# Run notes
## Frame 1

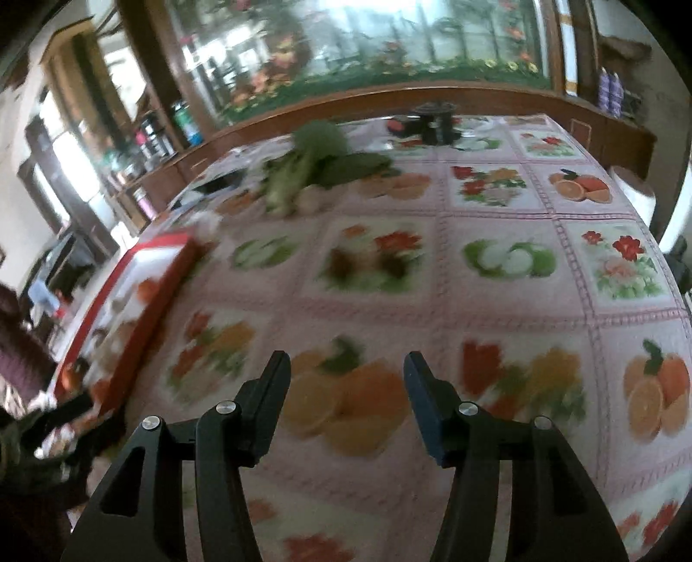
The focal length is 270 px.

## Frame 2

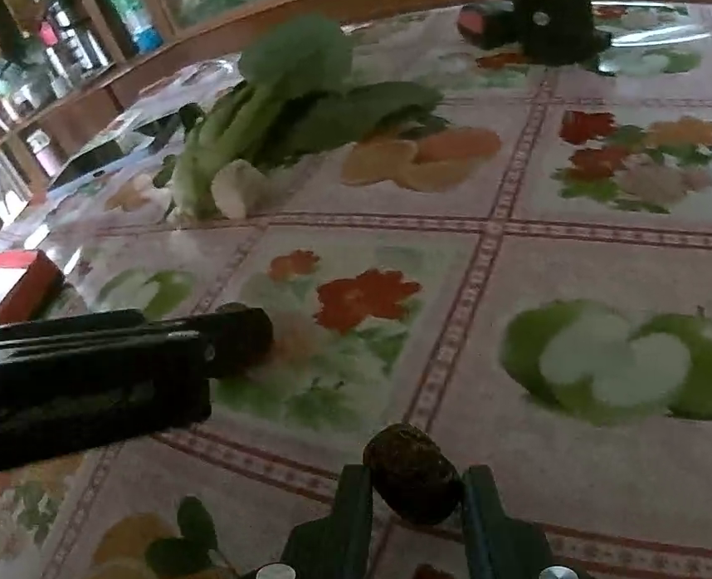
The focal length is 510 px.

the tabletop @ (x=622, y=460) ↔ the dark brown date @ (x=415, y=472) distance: 0.06m
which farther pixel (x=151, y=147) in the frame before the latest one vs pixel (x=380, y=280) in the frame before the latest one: pixel (x=151, y=147) in the frame before the latest one
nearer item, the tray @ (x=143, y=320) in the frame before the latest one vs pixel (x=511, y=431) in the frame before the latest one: pixel (x=511, y=431) in the frame before the latest one
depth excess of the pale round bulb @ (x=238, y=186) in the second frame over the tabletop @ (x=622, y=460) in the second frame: 0.15m
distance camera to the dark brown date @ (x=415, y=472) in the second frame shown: 0.12m
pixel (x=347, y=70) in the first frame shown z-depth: 0.89m
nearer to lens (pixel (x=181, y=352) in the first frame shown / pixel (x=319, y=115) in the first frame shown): pixel (x=181, y=352) in the first frame shown
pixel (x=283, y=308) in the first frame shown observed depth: 0.21m
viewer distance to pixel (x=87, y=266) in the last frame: 0.32m
